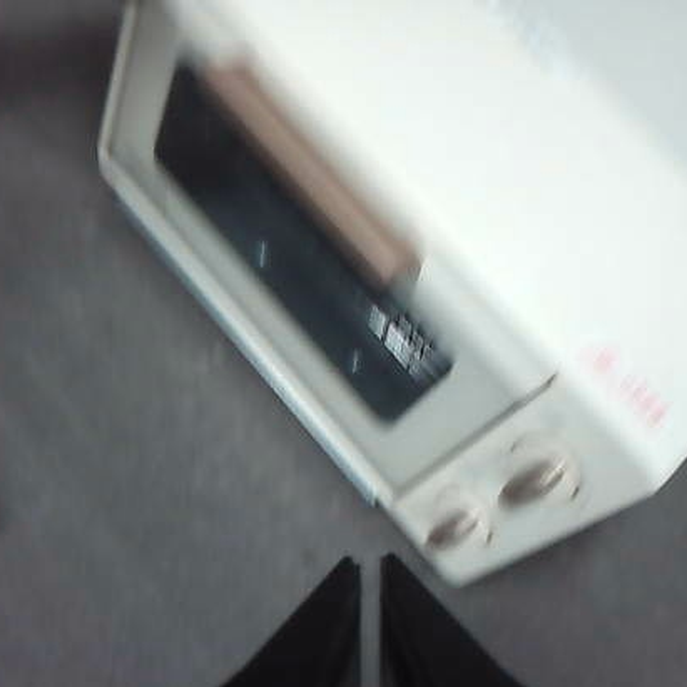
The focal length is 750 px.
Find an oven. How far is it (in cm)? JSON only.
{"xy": [487, 251], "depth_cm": 33.8}
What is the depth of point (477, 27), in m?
0.43
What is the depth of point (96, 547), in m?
0.41
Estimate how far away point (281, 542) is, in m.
0.45
